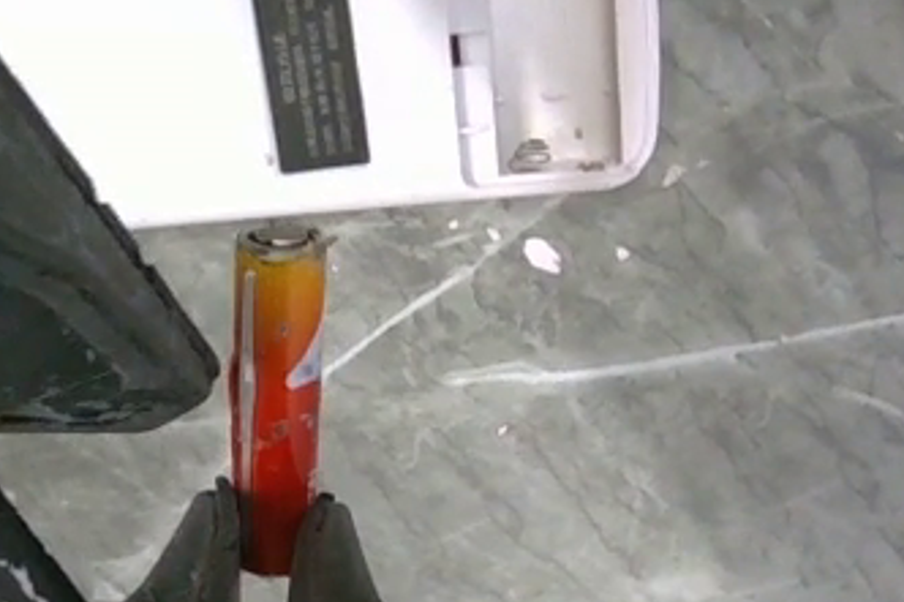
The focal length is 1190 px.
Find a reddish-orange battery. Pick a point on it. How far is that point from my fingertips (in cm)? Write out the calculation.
Where the fingertips would meet: pixel (277, 524), depth ≈ 14.9 cm
Reddish-orange battery: pixel (279, 366), depth ≈ 13.1 cm
Ahead = object depth - fingertip depth = 13.1 - 14.9 = -1.8 cm
Right of the fingertips ≈ 0.1 cm
Down from the fingertips ≈ -2.0 cm
Total distance = √(ahead² + right² + down²) = √((-1.8)² + 0.1² + (-2.0)²) = 2.7 cm
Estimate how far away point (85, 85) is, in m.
0.22
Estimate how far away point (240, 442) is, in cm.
13.7
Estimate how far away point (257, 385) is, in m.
0.13
